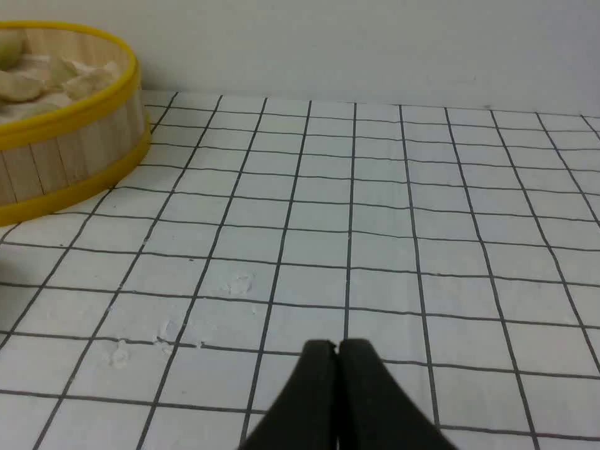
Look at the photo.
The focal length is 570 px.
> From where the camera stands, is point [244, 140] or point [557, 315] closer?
point [557, 315]
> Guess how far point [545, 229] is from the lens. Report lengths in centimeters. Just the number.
41.9
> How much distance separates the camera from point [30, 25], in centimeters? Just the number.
52.4
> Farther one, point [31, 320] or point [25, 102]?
point [25, 102]
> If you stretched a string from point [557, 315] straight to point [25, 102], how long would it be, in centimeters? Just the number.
42.5
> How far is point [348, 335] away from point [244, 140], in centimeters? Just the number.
25.1
